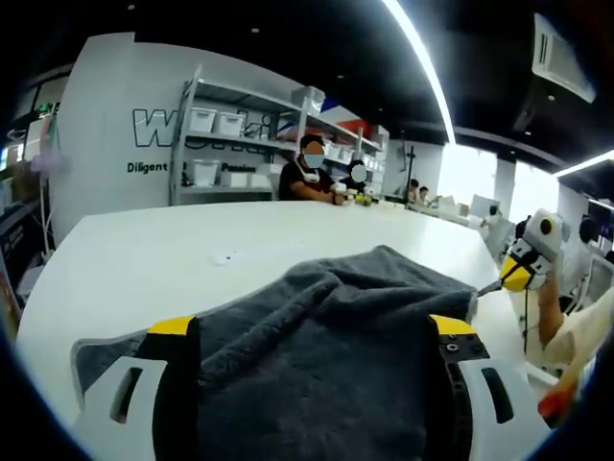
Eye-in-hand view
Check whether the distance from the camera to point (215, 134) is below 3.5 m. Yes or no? Yes.
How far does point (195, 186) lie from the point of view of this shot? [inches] 70.1 in or so.
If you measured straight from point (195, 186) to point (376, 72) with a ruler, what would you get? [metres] Around 3.229 m.
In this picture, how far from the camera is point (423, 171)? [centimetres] 550.4 cm.
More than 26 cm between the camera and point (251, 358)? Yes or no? No.
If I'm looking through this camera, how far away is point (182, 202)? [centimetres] 215.9 cm.
